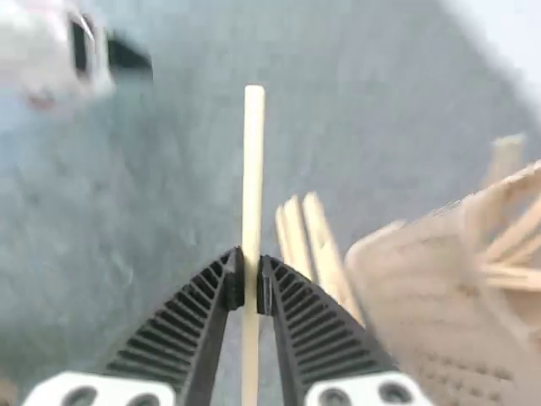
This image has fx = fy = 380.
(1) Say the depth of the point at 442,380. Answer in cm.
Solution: 23.1cm
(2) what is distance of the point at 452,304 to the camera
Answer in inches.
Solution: 7.7in
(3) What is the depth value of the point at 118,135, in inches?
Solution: 13.1in
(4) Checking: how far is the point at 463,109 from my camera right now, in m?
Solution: 0.389m
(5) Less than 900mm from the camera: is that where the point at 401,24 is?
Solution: yes
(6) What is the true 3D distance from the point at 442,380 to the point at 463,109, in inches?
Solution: 10.7in
